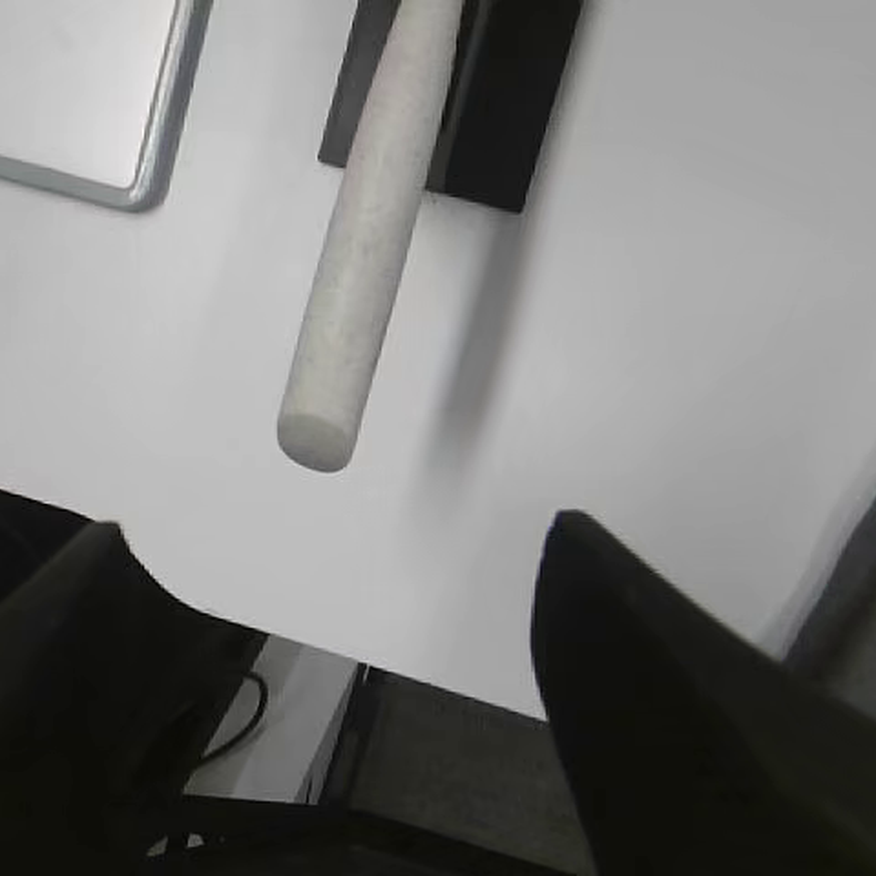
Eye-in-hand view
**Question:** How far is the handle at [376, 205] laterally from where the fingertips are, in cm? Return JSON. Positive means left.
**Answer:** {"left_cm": -1.0}

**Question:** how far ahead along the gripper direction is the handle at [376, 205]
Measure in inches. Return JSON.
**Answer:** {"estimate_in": 3.5}

